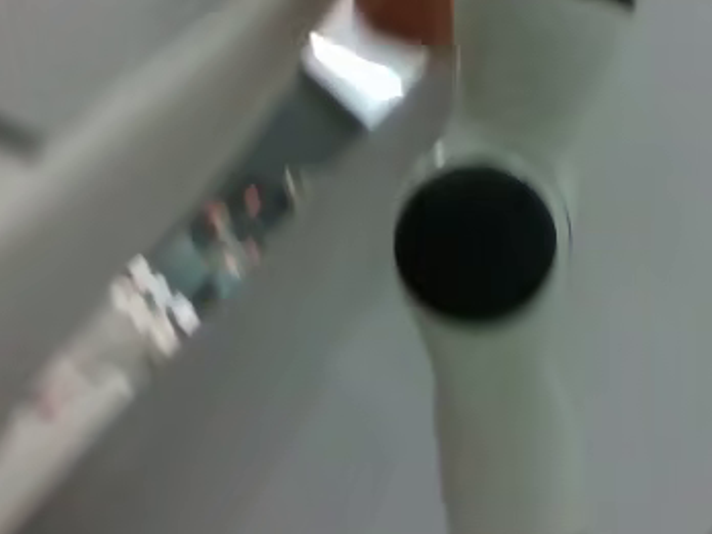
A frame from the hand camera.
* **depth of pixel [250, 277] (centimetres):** 76.8
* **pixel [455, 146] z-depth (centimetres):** 44.1
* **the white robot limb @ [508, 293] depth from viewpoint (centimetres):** 42.2
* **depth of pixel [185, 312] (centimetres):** 77.0
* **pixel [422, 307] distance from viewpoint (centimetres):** 43.1
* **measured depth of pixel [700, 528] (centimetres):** 72.4
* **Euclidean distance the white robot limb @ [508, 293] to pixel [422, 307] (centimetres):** 3.1
